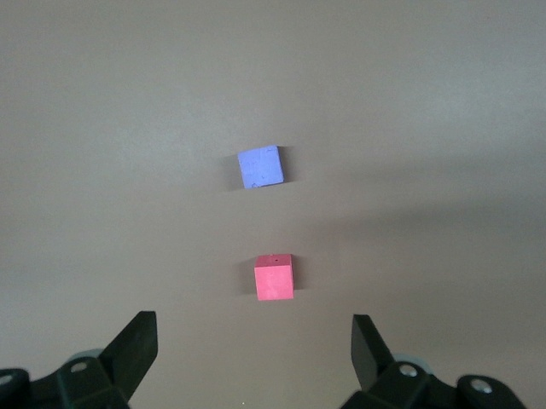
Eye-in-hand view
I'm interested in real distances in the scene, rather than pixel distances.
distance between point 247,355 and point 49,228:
0.447 m
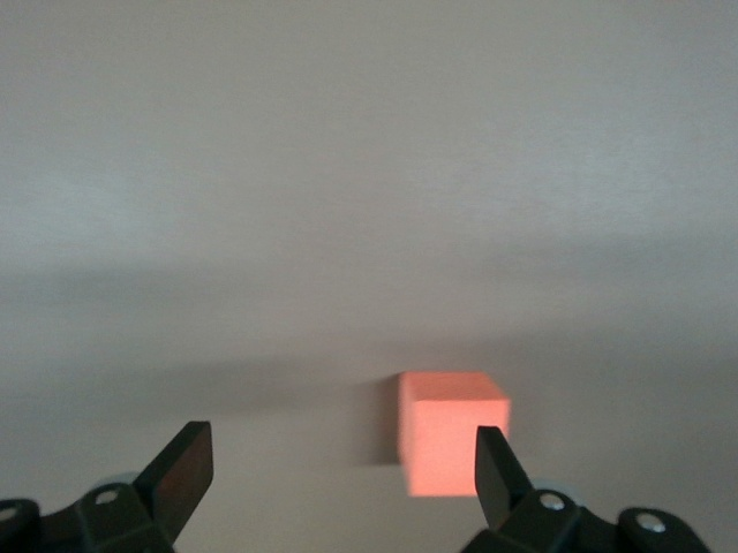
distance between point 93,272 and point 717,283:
0.455 m
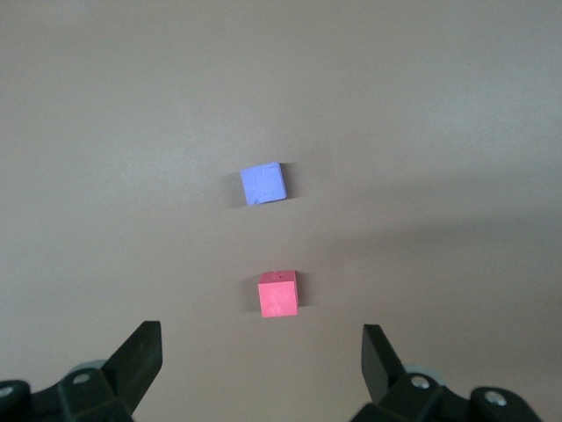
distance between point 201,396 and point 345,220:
0.443 m
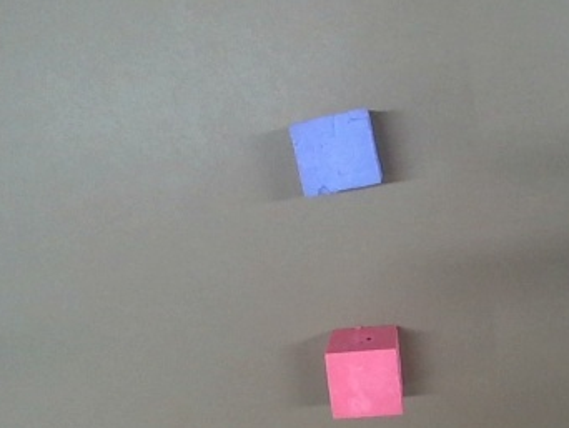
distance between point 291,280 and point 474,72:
0.243 m
